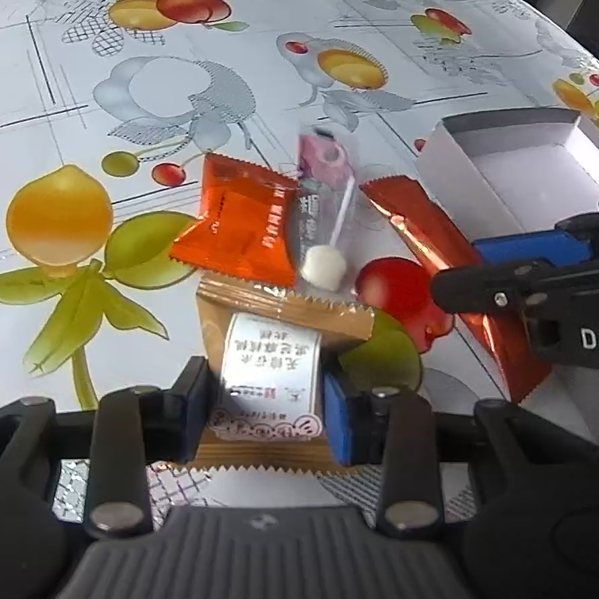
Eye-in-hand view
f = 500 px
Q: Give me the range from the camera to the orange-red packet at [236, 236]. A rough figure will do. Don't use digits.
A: Nine inches.
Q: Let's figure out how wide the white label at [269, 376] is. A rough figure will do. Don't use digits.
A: One inch.
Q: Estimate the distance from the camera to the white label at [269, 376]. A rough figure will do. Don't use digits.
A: Six inches.
